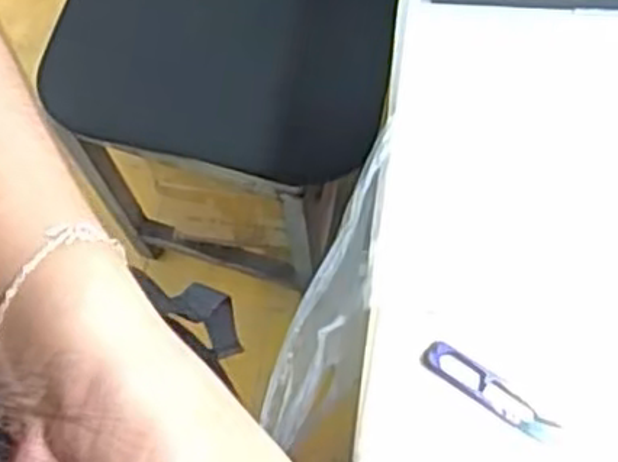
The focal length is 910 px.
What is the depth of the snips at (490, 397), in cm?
55.8
